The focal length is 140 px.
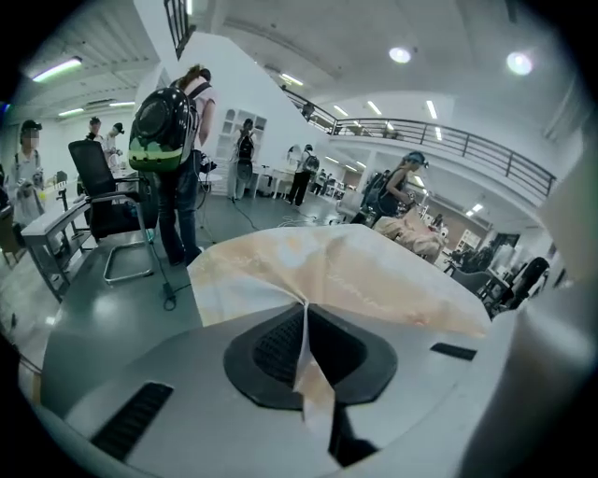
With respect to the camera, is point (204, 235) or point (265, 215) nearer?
point (204, 235)

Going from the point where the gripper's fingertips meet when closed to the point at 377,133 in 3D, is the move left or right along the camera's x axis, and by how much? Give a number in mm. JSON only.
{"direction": "right", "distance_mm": 2755}

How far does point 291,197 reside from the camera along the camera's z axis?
3.58 metres

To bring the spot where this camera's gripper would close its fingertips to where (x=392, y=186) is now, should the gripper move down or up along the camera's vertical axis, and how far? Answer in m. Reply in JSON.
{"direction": "up", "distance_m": 0.685}

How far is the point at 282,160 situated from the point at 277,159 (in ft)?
0.49

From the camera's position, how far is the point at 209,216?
183.3 centimetres

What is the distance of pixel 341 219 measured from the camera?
3309 millimetres

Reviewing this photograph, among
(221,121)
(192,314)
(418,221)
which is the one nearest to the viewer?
(192,314)

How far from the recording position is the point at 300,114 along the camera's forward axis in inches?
121.48

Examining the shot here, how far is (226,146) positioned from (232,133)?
0.29 meters

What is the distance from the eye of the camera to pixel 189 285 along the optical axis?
2.818ft

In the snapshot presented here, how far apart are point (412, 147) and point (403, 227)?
3.62 meters

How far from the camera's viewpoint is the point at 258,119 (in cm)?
254.8

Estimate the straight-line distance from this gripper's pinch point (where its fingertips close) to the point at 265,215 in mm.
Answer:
2459

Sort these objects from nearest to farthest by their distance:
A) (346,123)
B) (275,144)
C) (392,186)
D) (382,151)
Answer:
(392,186) → (275,144) → (382,151) → (346,123)

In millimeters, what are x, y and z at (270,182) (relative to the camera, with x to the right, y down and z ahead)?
(-796, -1355, 3359)

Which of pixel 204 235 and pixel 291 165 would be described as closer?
pixel 204 235

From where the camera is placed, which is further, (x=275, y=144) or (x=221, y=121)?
(x=275, y=144)

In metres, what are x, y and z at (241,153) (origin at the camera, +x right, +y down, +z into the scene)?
(-1.103, -1.511, 2.234)

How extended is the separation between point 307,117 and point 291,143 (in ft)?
8.52

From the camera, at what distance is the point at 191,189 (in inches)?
30.83

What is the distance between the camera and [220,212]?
203.6 centimetres

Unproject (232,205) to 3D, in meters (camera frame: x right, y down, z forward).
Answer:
(-1.276, -0.560, 2.386)

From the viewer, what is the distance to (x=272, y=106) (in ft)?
8.37

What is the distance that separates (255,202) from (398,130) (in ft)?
16.83

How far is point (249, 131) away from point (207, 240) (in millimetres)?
2120

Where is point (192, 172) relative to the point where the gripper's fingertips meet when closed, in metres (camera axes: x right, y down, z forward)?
(-0.714, -0.466, 0.613)
